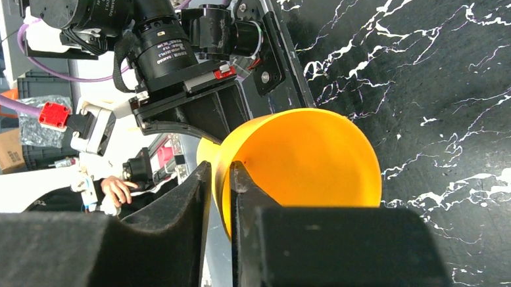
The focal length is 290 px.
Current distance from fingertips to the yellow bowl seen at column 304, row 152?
Around 6.0 centimeters to the yellow bowl seen at column 304, row 152.
